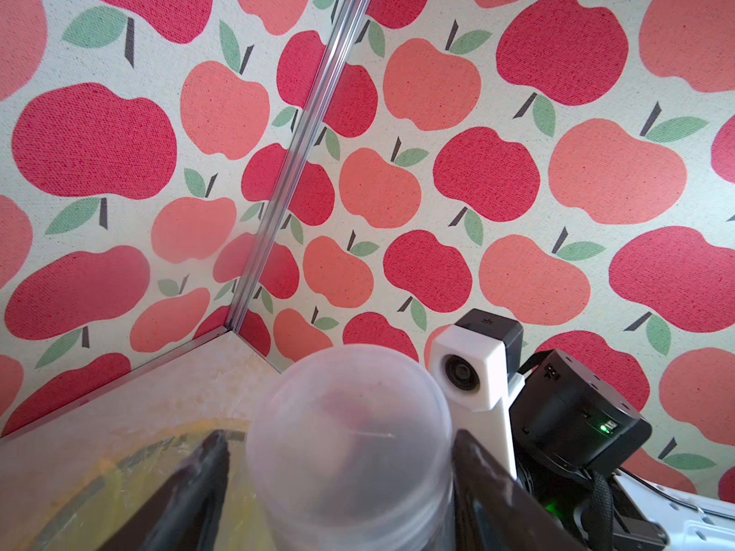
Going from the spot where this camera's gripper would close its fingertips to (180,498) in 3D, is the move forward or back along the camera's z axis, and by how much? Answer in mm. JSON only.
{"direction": "back", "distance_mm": 31}

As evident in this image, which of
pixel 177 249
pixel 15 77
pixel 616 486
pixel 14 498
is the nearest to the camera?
pixel 616 486

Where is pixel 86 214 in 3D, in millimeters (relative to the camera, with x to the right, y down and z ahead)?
(-366, -75, 368)

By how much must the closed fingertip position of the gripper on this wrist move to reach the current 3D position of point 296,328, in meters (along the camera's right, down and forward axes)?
(-0.181, 0.078, 0.693)

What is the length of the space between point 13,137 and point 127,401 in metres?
0.415

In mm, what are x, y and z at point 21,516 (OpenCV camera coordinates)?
(-418, 273, 340)

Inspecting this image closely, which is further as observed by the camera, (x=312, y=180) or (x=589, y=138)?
(x=312, y=180)

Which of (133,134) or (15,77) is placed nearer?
(15,77)

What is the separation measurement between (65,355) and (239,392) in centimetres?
30.6

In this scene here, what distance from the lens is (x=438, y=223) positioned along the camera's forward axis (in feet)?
2.080

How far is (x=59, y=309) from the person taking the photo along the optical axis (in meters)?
0.392

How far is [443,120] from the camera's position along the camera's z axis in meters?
0.596

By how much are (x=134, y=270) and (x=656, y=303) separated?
86.7 cm

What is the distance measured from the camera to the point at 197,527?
7.6 cm

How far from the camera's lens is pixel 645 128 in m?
0.514

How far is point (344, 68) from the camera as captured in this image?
0.636m

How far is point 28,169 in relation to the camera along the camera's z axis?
0.965ft

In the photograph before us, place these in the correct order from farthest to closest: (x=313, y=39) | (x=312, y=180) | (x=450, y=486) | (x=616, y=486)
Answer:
(x=312, y=180) > (x=313, y=39) > (x=616, y=486) > (x=450, y=486)

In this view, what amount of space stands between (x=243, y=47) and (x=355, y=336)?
0.570 m

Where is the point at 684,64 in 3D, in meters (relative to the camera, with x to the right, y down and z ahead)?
(0.459, -0.289, 0.488)

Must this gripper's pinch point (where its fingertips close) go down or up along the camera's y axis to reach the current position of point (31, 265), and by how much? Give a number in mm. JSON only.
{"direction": "up", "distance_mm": 60}

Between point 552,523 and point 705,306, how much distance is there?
2.257 ft

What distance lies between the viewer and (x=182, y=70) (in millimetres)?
392

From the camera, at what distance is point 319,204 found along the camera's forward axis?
70.6 centimetres

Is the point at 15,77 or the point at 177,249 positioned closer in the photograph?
the point at 15,77

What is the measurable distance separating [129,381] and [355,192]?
57.3cm

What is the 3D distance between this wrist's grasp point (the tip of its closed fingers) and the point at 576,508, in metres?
0.176
